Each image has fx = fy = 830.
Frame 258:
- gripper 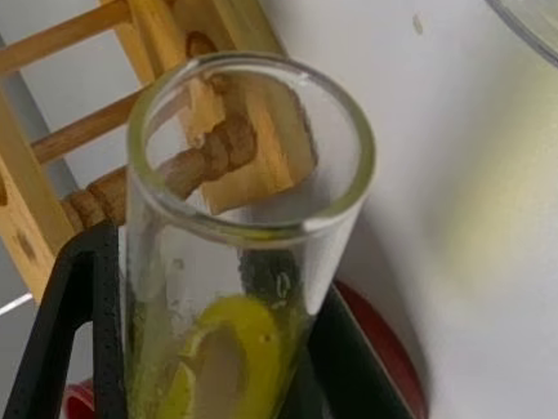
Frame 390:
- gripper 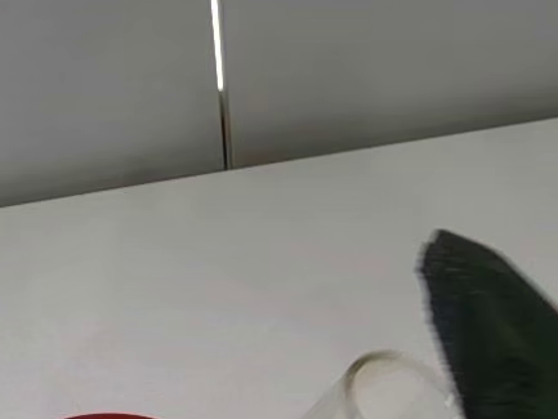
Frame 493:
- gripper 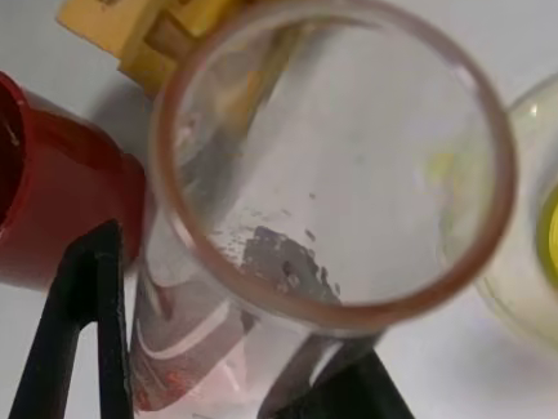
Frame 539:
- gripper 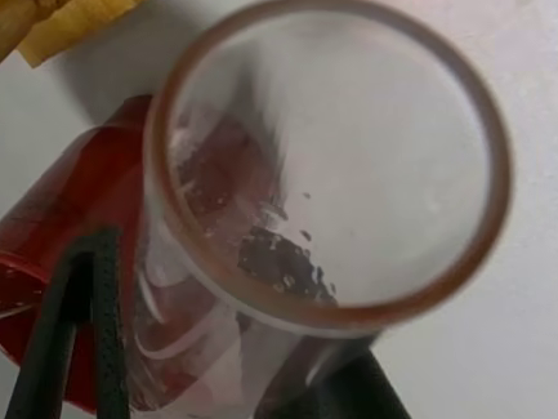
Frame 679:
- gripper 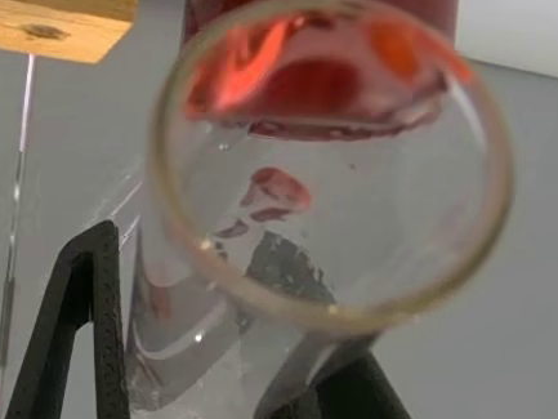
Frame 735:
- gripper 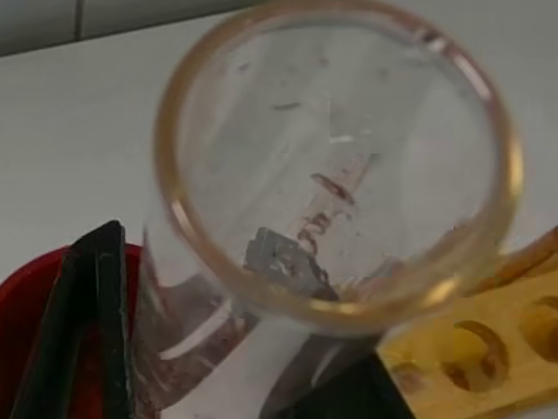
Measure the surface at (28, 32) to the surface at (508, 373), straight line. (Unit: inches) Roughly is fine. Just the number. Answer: 10
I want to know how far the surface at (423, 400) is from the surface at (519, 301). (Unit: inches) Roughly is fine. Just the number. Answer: 2
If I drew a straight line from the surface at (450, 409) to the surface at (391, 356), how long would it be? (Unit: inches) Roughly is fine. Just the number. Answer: 1
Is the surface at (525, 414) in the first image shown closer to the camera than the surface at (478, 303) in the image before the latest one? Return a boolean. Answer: True
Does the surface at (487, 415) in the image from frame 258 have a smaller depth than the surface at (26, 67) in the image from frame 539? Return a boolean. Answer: True
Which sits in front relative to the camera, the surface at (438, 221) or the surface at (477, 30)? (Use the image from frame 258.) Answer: surface at (477, 30)
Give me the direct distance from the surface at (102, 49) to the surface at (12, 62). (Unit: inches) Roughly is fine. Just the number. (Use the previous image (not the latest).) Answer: 8
